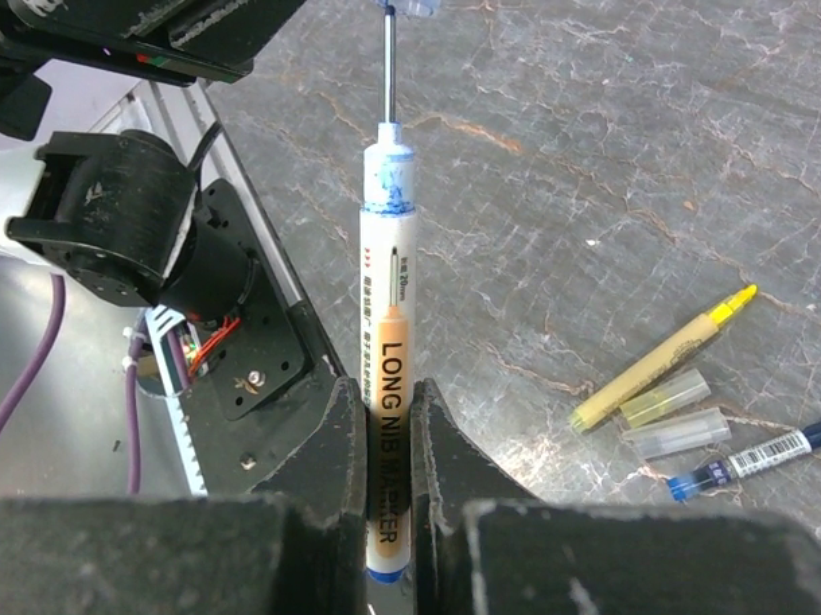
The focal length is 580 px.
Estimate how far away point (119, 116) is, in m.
0.589
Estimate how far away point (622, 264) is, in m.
0.303
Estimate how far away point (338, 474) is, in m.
0.087
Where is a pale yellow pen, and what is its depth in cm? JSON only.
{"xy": [693, 335], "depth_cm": 26.7}
